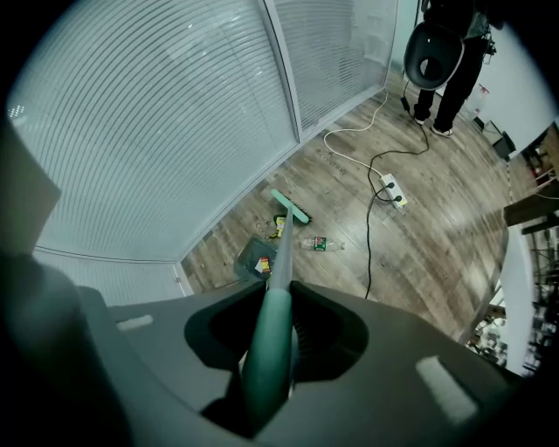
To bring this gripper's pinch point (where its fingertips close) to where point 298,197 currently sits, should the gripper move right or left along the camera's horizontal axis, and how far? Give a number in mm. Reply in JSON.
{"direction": "right", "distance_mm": 113}

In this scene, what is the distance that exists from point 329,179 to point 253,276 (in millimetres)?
710

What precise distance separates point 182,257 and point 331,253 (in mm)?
1023

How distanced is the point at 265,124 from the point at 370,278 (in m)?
0.934

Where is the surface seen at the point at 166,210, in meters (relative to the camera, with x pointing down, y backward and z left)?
(-0.048, -0.543, 0.568)

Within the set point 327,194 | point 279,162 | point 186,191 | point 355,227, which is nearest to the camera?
point 186,191

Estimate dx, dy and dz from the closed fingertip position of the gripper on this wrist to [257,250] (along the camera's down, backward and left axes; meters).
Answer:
(0.116, -0.631, 0.122)

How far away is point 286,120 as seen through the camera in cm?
63.2

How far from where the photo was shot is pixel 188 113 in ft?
1.067

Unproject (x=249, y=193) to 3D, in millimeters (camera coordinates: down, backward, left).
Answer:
(-176, -841, 199)

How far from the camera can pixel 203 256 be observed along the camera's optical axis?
2.696 ft

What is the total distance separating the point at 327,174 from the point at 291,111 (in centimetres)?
40.6

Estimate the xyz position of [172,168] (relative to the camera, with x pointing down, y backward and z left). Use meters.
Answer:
(-0.211, -0.434, 0.440)

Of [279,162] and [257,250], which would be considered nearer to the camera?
[257,250]

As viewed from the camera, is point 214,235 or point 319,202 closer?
point 319,202

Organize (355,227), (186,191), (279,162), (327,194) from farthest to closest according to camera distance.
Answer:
(279,162) > (327,194) > (355,227) > (186,191)

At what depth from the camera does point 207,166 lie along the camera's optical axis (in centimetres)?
54.8

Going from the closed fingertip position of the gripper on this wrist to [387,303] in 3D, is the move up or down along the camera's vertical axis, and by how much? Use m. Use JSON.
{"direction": "down", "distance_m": 0.374}

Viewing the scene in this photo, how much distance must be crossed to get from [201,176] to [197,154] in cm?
12.1

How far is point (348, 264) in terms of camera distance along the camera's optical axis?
0.605m

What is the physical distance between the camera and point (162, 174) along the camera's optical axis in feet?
1.356

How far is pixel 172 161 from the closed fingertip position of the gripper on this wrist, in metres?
0.593

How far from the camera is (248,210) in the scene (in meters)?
0.812

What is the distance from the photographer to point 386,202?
61.9 centimetres

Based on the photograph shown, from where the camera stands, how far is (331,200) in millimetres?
702

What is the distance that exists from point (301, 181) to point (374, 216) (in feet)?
1.502
